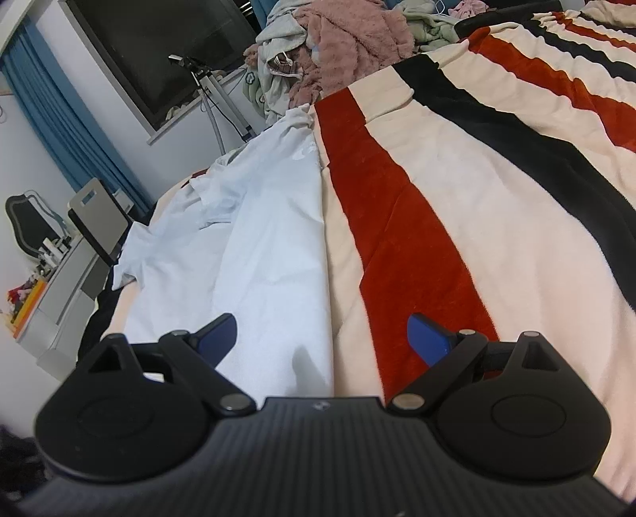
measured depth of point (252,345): 24 cm.
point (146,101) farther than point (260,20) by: 31 cm.
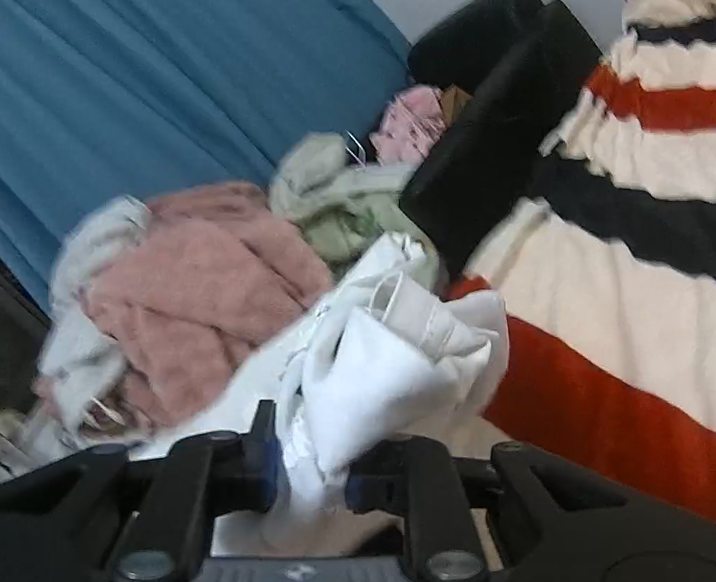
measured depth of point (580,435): 32 cm.
